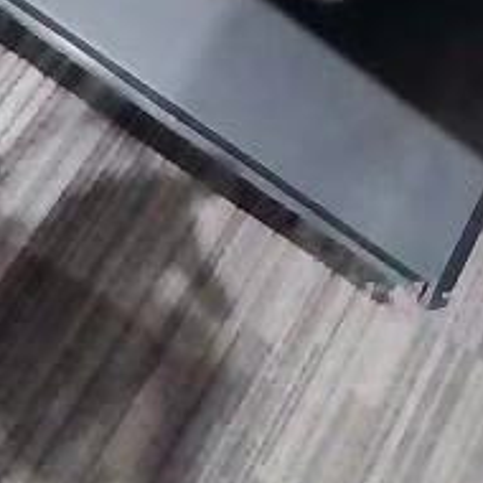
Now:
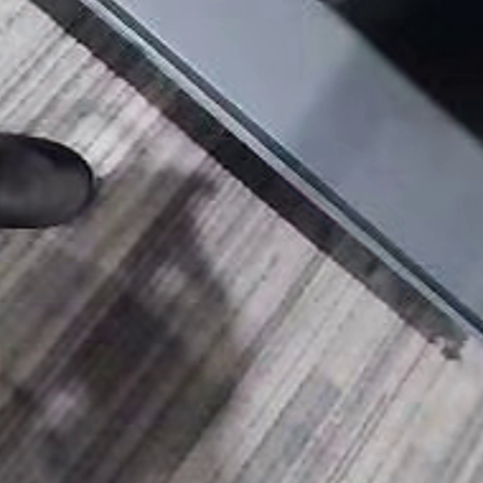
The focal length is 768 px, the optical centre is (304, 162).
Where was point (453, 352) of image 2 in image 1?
[383, 296]
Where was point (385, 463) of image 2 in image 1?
[323, 413]
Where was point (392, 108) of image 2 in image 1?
[283, 51]
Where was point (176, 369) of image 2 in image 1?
[100, 341]
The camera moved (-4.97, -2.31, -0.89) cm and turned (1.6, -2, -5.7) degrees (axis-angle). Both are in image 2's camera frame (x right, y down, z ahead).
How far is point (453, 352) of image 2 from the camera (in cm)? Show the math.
In image 1: (383, 296)
Lens distortion: small
Without the rotation = (383, 296) rotated by (-1.6, 2, 5.7) degrees = (396, 327)
Parallax in x = 396 - 453 = -57 px
Pixels from centre = 396 - 304 = 92 px
Depth = (focal length * move right - pixels from centre * move ahead) / parallax = (768 * (-4.97) - 92 * (-0.89)) / (-57) = (-3816.96 - (-81.88)) / (-57) = -3735.08 / (-57) = 65.5 cm
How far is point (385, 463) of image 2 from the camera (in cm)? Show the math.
In image 1: (323, 413)
Lens distortion: small
Without the rotation = (323, 413) rotated by (-1.6, 2, 5.7) degrees = (324, 439)
Parallax in x = 324 - 385 = -61 px
Pixels from centre = 324 - 304 = 20 px
Depth = (focal length * move right - pixels from centre * move ahead) / parallax = (768 * (-4.97) - 20 * (-0.89)) / (-61) = (-3816.96 - (-17.8)) / (-61) = -3799.16 / (-61) = 62.3 cm
